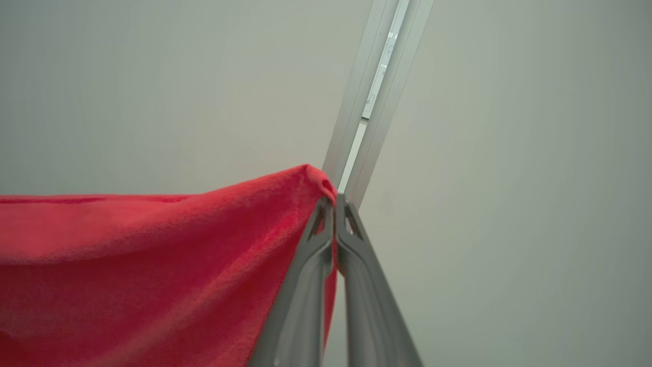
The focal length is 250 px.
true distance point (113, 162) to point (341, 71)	18.2 inches
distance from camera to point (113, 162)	18.6 inches
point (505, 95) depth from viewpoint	15.0 inches
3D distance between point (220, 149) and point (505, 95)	18.9 inches
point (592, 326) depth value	16.9 inches
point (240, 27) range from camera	16.3 inches
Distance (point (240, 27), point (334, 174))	11.6 inches
